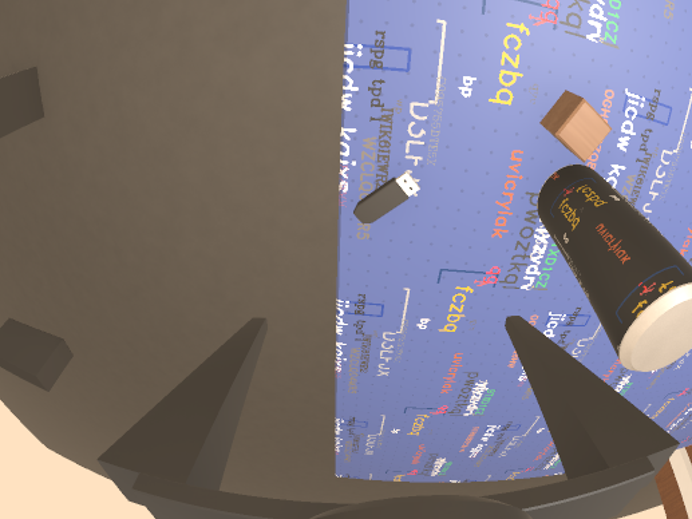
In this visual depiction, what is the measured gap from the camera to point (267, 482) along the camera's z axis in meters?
2.285

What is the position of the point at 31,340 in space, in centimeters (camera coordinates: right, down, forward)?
(-179.7, 49.4, 154.9)

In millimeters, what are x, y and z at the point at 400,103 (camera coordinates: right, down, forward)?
(32, -91, 201)

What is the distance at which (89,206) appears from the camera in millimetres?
1066

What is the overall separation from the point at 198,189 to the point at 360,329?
2.745ft

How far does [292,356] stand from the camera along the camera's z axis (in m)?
1.353

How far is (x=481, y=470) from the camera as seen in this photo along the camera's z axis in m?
0.475

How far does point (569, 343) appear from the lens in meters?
0.301

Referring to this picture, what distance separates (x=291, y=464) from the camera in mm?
2008

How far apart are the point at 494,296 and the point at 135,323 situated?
152.0 centimetres

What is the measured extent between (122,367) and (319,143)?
158.4 centimetres

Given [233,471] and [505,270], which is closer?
[505,270]

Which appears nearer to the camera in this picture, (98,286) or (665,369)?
(665,369)

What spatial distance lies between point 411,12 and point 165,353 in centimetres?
165.2

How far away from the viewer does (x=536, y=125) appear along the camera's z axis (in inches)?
7.73

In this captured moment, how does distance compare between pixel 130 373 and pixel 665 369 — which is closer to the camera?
pixel 665 369

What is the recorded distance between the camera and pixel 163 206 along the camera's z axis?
1029 mm
